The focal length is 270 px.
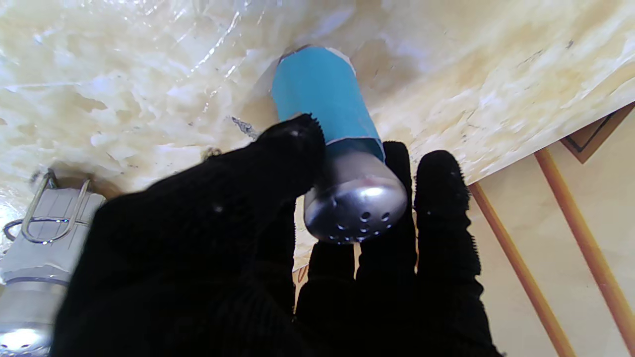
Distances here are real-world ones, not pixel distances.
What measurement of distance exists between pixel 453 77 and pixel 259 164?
15.4 cm

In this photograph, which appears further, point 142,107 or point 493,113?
point 493,113

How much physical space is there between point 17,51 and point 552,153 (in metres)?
0.393

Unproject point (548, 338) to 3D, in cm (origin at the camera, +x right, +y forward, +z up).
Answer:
(19.8, 22.5, -13.1)

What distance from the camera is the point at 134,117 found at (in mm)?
148

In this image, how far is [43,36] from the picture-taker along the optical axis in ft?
0.355

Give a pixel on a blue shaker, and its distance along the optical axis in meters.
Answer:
[324,99], 0.115 meters

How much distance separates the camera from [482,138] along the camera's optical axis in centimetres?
23.0

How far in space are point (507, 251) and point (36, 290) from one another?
364 millimetres

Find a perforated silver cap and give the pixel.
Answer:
(358,203)

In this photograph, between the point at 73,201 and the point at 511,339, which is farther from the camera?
the point at 511,339

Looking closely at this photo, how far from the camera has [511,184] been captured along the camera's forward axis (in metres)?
0.286

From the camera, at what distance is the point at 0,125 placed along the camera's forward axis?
0.444ft

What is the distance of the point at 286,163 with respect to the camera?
74 mm

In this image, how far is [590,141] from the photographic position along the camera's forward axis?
0.246 metres

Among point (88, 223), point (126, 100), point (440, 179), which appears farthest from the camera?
point (88, 223)

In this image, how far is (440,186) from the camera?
99mm

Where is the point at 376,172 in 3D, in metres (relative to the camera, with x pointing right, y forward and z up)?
(0.022, 0.095, 0.004)

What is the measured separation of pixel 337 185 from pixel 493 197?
27.5cm
